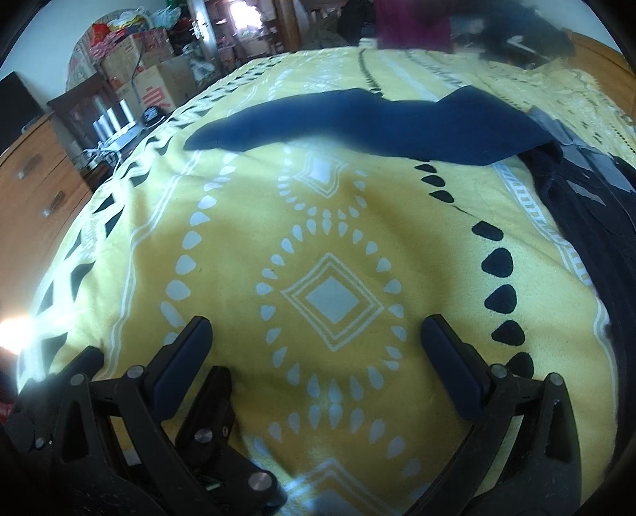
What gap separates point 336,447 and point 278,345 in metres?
0.055

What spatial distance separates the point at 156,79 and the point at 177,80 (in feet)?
0.684

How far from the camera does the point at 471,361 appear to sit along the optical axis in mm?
67

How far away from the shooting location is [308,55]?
763 mm

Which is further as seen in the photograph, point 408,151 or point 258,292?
point 408,151

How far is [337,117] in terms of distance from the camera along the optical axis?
0.226 metres

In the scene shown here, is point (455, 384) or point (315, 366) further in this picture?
point (315, 366)

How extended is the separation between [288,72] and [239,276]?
27.39 inches

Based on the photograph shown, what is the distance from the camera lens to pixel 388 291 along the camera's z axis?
0.117 metres

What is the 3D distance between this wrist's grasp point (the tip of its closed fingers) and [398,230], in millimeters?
70

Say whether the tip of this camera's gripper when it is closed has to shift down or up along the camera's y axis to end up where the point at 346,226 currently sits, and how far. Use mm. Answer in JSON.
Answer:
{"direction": "up", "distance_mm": 53}

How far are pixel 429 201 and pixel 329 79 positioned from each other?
0.417m

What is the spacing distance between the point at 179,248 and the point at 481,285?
0.190m

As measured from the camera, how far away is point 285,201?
0.172 m

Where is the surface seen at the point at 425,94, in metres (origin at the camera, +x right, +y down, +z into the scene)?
(0.173, -0.249, 0.296)

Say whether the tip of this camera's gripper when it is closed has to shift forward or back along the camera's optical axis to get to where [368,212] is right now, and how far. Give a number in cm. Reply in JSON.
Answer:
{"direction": "forward", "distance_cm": 2.3}

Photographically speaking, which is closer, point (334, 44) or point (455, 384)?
point (455, 384)

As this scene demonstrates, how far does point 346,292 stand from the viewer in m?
0.121

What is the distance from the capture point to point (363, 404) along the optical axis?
0.087 m

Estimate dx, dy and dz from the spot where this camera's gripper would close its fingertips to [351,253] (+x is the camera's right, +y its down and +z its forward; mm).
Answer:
(20, -36, 6)

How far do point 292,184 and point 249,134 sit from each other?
0.112 metres

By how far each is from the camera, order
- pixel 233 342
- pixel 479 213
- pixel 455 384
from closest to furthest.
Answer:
1. pixel 455 384
2. pixel 233 342
3. pixel 479 213

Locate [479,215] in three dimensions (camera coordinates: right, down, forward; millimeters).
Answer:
(110, -25, 135)

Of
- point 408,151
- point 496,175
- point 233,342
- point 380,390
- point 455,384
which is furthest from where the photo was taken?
point 408,151

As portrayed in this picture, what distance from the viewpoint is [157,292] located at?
13.5 centimetres

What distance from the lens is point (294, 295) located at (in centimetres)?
12.4

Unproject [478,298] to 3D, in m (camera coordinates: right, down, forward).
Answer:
(0.083, 0.023, 0.102)
